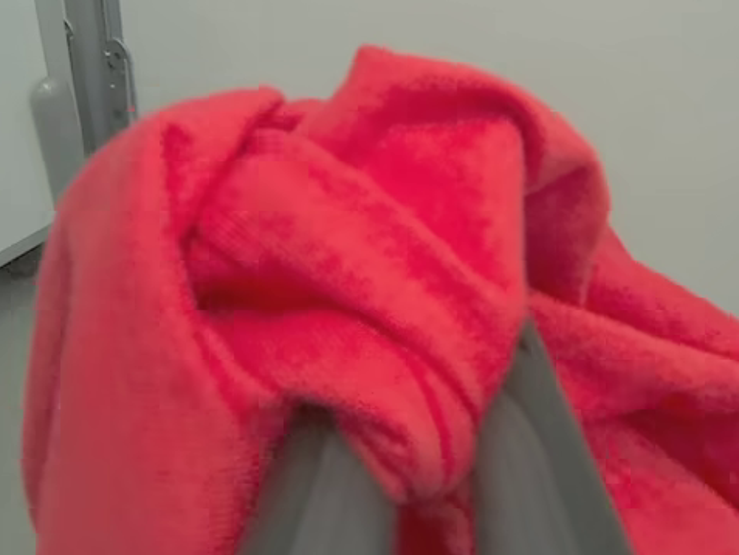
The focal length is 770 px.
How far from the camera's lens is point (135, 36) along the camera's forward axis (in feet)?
2.709

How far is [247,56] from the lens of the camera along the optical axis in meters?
0.759

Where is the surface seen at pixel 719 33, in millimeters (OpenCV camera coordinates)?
(245, -171, 519)

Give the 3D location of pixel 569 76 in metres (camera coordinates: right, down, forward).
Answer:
(0.158, -0.158, 0.595)

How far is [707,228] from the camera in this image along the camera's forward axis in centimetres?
59.5

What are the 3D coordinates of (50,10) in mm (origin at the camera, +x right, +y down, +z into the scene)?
(-295, -248, 717)

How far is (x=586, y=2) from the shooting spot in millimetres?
557

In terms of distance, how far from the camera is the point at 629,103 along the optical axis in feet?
1.897

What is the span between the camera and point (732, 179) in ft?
1.852

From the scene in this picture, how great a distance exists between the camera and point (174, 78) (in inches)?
32.59

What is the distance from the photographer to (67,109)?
78.1 cm

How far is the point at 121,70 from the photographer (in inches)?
33.78
